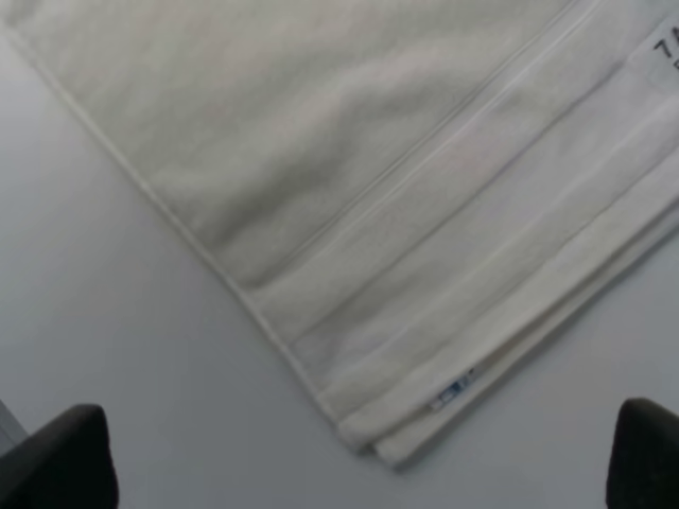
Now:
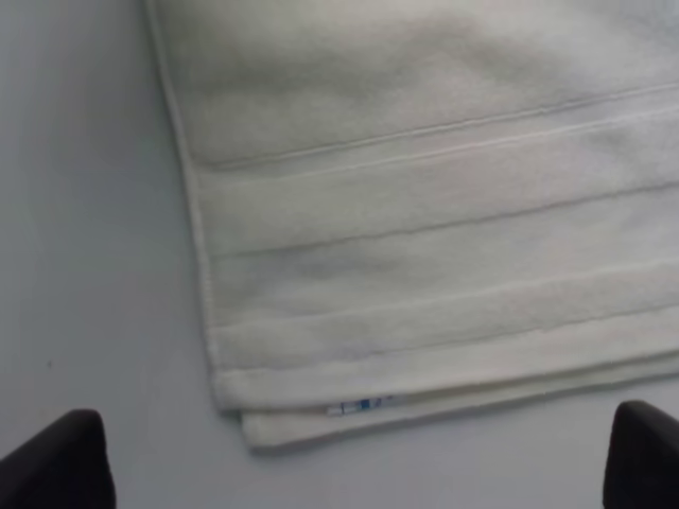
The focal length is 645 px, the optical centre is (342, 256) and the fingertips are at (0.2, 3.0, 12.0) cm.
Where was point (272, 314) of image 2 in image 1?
[353, 360]
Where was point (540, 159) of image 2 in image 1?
[472, 146]
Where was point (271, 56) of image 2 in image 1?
[254, 192]
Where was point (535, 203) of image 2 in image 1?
[487, 176]
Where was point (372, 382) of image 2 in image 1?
[452, 367]
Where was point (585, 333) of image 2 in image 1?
[583, 241]
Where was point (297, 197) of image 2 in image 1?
[323, 271]
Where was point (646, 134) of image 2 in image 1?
[533, 84]
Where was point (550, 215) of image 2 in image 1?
[503, 178]
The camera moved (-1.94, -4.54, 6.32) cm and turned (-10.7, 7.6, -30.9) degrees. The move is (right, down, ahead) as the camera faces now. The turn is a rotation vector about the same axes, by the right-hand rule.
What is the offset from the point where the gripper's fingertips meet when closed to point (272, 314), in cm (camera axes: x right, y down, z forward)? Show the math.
In image 1: (353, 360)
Lens distortion: small
Corrected for the turn = (353, 360) rotated by (10.7, -7.6, 30.9) degrees = (248, 213)
Parallax in y = 213 − 314 = -101 px
Pixels from centre = 213 − 256 = -43 px
Depth = (focal length × move down − pixels from centre × move ahead) / parallax = (645 × (-4.54) − (-43) × 6.32) / (-101) = (-2928.3 − (-271.76)) / (-101) = -2656.54 / (-101) = 26.3 cm
Right of the camera = (x − centre x) × depth / focal length = (272 − 342) × 26.3 / 645 = -2.9 cm
Down from the camera = (y − centre y) × depth / focal length = (314 − 256) × 26.3 / 645 = 2.4 cm
Offset = (right, down, depth) − fingertips = (-2.9, 2.4, 26.3) − (0.2, 3.0, 12.0) = (-3.1, -0.6, 14.3) cm
If I closed now, would that point be between the fingertips? no
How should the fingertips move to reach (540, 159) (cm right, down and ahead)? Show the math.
In image 1: (472, 146)
Lens distortion: small
Corrected for the turn = (472, 146) rotated by (10.7, -7.6, 30.9) degrees = (462, 89)
Parallax in x = 462 − 540 = -78 px
Pixels from centre = 462 − 342 = 120 px
Depth = (focal length × move right − pixels from centre × move ahead) / parallax = (645 × (-1.94) − 120 × 6.32) / (-78) = (-1251.3 − 758.4) / (-78) = -2009.7 / (-78) = 25.8 cm
Right of the camera = (x − centre x) × depth / focal length = (540 − 342) × 25.8 / 645 = 7.9 cm
Down from the camera = (y − centre y) × depth / focal length = (159 − 256) × 25.8 / 645 = -3.9 cm
Offset = (right, down, depth) − fingertips = (7.9, -3.9, 25.8) − (0.2, 3.0, 12.0) = (7.7, -6.9, 13.8) cm
If I closed now, would that point be between the fingertips? no
